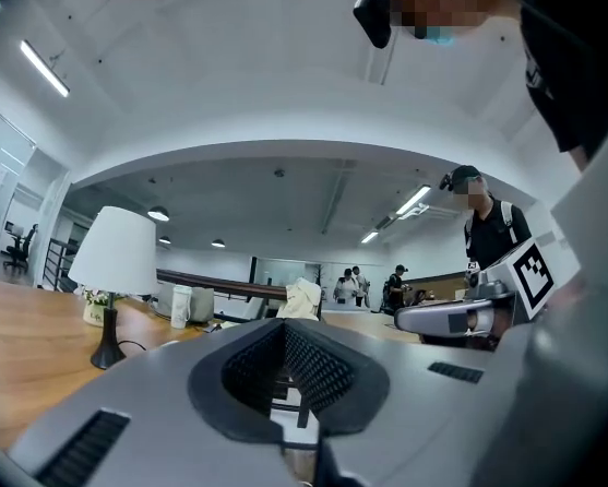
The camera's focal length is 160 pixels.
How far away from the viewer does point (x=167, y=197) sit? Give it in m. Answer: Roughly 3.84 meters
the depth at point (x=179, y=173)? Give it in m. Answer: Roughly 3.07 meters
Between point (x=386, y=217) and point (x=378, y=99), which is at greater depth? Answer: Point (x=386, y=217)
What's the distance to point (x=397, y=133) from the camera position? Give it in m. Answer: Roughly 1.29 meters
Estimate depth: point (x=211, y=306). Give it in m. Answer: Roughly 0.72 meters
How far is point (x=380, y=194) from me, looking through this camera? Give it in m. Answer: Roughly 3.84 meters
